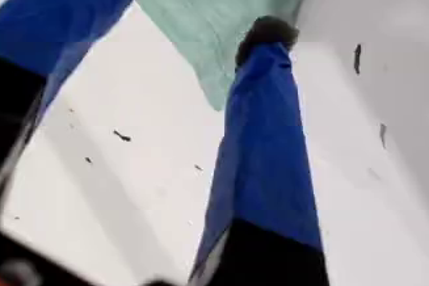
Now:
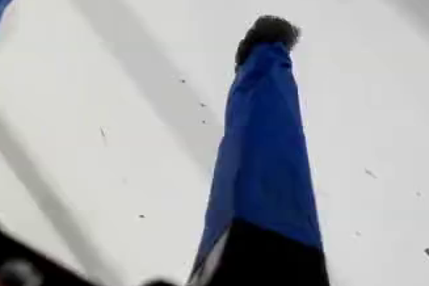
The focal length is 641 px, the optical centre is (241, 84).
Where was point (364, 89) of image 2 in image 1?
[192, 93]
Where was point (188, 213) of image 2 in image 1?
[56, 211]
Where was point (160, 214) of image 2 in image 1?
[32, 213]
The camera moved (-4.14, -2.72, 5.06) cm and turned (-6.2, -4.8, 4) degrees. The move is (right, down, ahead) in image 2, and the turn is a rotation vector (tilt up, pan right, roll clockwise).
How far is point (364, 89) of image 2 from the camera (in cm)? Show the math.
Match in image 1: (192, 93)
Lens distortion: small
With the camera's turn undone = (192, 93) rotated by (6.2, 4.8, -4) degrees = (244, 25)
Shift in x = 244 - 364 = -120 px
Pixels from centre = 244 - 241 = 3 px
Depth = (focal length * move right - pixels from centre * move ahead) / shift = (641 * (-4.14) - 3 * 5.06) / (-120) = (-2653.74 - 15.18) / (-120) = -2668.92 / (-120) = 22.2 cm
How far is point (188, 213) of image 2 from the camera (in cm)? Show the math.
Match in image 1: (56, 211)
Lens distortion: small
With the camera's turn undone = (56, 211) rotated by (6.2, 4.8, -4) degrees = (122, 149)
Shift in x = 122 - 188 = -66 px
Pixels from centre = 122 - 241 = -119 px
Depth = (focal length * move right - pixels from centre * move ahead) / shift = (641 * (-4.14) - (-119) * 5.06) / (-66) = (-2653.74 - (-602.14)) / (-66) = -2051.6 / (-66) = 31.1 cm
